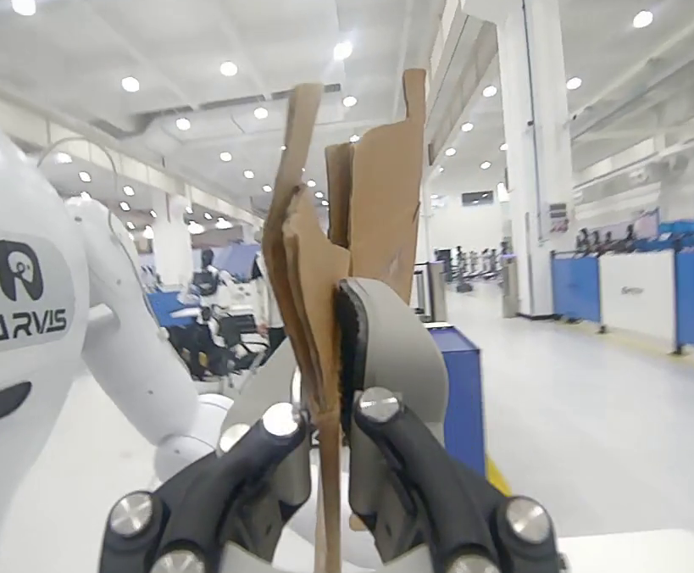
### Can you see whether the point at x=652, y=14 or the point at x=48, y=294 is farther from the camera? Reply in plain English.
Probably the point at x=652, y=14.

### Can you see whether the point at x=654, y=430 or the point at x=209, y=171 is farther from the camera? Reply in plain English.
Probably the point at x=209, y=171.

### Can you see whether the point at x=489, y=203 or the point at x=32, y=225 is farther from the camera? Reply in plain English.
Probably the point at x=489, y=203.

### Camera distance of the point at x=284, y=54? Reply in plain English.
490cm from the camera.

### The point at x=209, y=171 and the point at x=489, y=203: distance? Reply in plain English.
Straight line: 434cm.

### I'd like to know the distance between the point at x=32, y=225 and the point at x=284, y=54. Reply in plain English.
Around 546cm, point to point.

